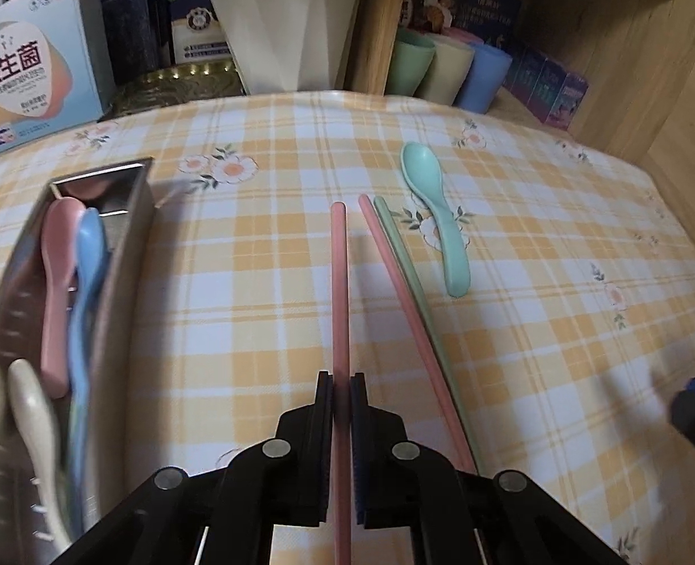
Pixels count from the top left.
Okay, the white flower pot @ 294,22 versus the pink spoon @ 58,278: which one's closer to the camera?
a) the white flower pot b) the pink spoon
b) the pink spoon
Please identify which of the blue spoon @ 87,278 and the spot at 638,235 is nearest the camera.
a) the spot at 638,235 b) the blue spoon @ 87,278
b) the blue spoon @ 87,278
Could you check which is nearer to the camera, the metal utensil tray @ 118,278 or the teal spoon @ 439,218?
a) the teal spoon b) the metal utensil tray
b) the metal utensil tray
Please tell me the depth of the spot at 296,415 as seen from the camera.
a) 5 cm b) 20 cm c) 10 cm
c) 10 cm
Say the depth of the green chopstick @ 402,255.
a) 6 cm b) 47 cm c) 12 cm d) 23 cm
d) 23 cm
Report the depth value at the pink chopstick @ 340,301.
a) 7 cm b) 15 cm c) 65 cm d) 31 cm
b) 15 cm
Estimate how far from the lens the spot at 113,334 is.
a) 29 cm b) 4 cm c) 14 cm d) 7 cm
c) 14 cm
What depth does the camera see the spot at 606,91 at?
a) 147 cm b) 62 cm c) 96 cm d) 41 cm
d) 41 cm
